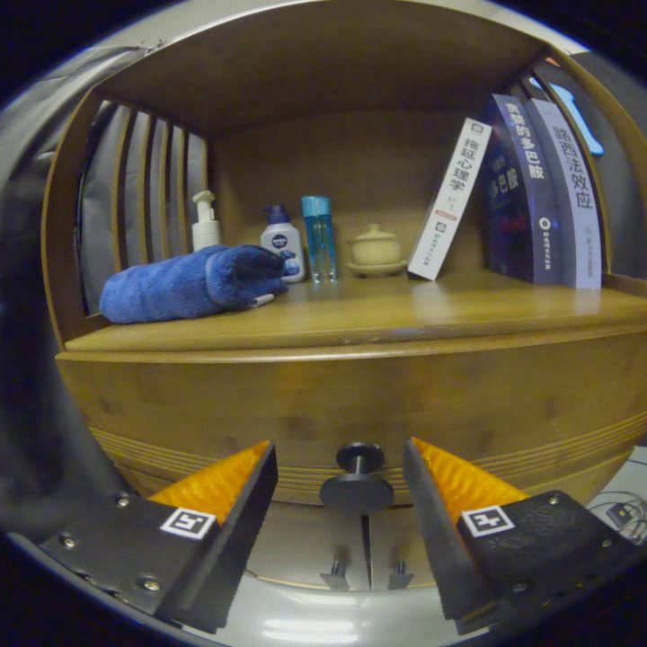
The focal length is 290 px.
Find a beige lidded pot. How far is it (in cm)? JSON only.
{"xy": [376, 249], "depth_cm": 36.7}
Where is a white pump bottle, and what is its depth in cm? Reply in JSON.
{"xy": [204, 222], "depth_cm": 37.5}
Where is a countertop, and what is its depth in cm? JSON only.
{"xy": [446, 310], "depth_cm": 17.0}
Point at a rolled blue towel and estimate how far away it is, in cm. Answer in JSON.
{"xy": [192, 283], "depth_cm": 20.6}
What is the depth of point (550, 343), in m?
0.129
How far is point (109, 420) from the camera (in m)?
0.179
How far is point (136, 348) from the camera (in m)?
0.173
